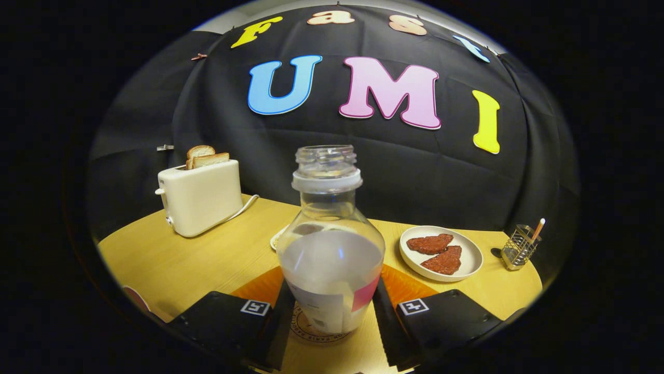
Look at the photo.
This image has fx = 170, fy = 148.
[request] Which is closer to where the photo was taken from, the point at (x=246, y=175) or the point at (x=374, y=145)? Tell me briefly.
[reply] The point at (x=374, y=145) is the nearer one.
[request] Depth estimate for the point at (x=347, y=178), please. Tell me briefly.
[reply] 8.0 cm, roughly.
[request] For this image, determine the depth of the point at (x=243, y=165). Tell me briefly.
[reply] Close to 61.3 cm.
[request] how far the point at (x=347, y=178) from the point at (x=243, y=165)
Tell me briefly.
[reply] 67.1 cm or so.
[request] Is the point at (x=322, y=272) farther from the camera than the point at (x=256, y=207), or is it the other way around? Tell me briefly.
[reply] The point at (x=256, y=207) is more distant.
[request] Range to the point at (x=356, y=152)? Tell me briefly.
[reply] Maybe 53.4 cm.
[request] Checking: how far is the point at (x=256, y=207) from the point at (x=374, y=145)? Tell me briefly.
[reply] Straight line: 43.6 cm.
